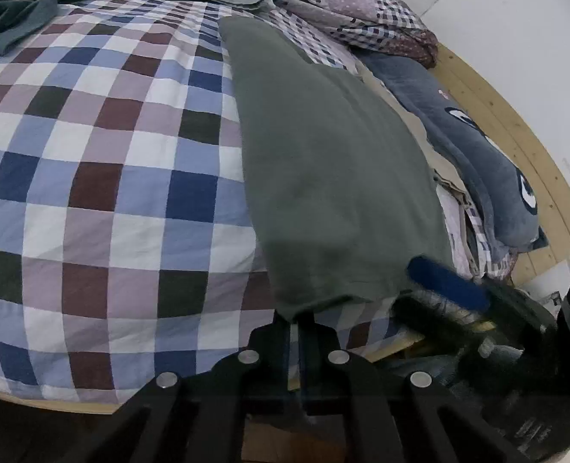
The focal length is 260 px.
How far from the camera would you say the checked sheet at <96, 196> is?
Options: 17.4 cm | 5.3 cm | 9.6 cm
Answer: 9.6 cm
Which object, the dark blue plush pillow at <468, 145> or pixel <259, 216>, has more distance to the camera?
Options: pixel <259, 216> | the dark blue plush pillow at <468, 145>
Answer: the dark blue plush pillow at <468, 145>
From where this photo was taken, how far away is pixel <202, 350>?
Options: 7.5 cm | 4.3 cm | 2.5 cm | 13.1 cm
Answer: 13.1 cm
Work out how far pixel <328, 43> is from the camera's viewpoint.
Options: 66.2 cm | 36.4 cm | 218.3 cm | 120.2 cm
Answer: 66.2 cm
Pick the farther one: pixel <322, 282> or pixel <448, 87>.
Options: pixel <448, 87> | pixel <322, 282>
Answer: pixel <448, 87>
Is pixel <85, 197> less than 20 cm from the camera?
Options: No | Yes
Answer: Yes
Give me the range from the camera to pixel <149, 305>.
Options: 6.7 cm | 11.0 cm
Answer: 11.0 cm
